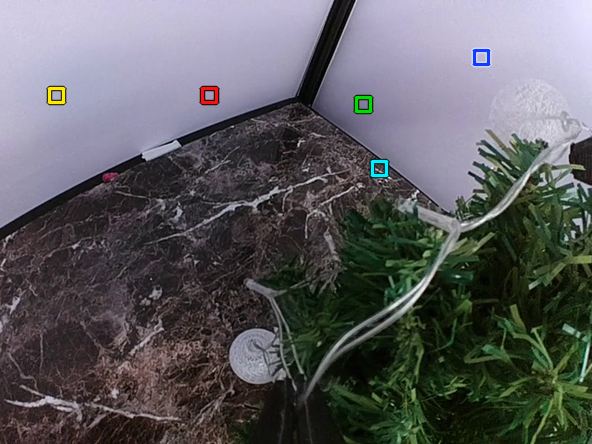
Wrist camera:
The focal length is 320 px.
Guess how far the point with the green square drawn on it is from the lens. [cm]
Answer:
61.7 centimetres
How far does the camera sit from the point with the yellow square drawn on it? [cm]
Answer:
26.0 centimetres
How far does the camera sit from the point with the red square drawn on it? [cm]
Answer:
46.4 centimetres
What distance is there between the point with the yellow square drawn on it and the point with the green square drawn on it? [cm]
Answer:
55.1 centimetres
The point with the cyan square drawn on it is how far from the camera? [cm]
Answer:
54.8 centimetres
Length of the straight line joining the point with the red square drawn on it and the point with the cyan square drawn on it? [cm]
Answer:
31.7 centimetres
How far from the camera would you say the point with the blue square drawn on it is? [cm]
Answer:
42.0 centimetres
